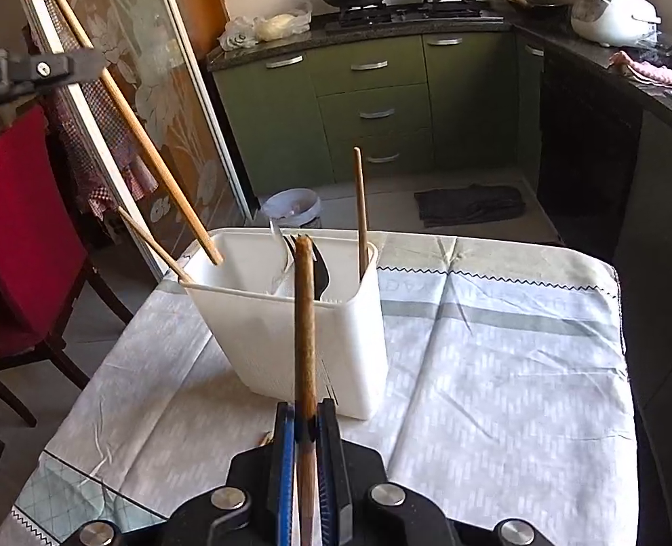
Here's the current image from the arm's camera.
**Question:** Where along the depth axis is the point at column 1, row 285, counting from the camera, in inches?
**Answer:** 33.0

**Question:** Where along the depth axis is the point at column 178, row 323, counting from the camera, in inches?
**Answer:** 19.8

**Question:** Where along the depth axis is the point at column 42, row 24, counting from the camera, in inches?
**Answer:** 24.4

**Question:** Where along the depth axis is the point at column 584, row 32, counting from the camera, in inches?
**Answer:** 42.2

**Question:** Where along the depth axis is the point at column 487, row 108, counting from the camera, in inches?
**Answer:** 65.1

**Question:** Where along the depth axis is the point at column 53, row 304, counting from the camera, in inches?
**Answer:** 42.0

